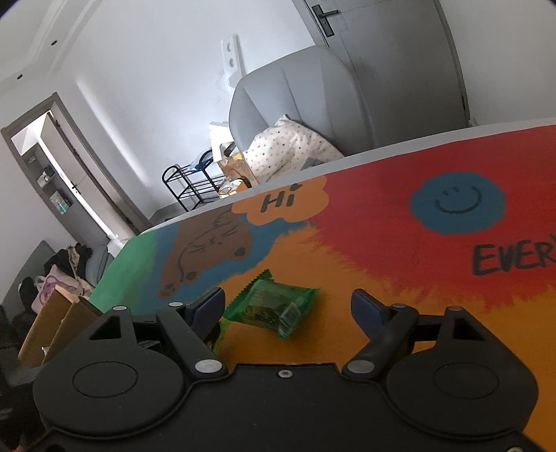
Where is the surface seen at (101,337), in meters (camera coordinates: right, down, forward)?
(-0.063, 0.037, 0.067)

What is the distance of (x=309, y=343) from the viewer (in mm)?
174

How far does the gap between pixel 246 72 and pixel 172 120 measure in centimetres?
80.6

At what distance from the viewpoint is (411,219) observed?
8.37 inches

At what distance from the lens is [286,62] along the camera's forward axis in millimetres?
776

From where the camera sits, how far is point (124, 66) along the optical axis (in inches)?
63.08

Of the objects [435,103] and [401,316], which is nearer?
[401,316]

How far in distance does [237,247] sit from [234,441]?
277mm

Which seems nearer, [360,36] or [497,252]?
[497,252]

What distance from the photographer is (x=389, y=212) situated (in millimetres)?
232

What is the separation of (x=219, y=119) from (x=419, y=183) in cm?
190.9

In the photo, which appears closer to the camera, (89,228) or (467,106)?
(467,106)

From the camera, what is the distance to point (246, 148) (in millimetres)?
861

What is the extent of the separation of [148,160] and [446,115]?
262.8 cm

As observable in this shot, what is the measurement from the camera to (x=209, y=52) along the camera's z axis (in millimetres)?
1469

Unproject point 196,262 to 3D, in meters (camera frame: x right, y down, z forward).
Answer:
(-0.117, 0.043, 0.324)

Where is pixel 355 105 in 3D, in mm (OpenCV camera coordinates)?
(203, -361, 678)

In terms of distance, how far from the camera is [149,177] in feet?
8.067

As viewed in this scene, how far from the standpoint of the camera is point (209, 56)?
1.492 metres

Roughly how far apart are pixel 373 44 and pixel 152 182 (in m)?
2.432

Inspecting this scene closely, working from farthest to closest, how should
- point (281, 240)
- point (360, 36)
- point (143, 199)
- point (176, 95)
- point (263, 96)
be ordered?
point (143, 199) → point (176, 95) → point (360, 36) → point (263, 96) → point (281, 240)

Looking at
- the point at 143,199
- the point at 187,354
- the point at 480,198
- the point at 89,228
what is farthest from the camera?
the point at 89,228
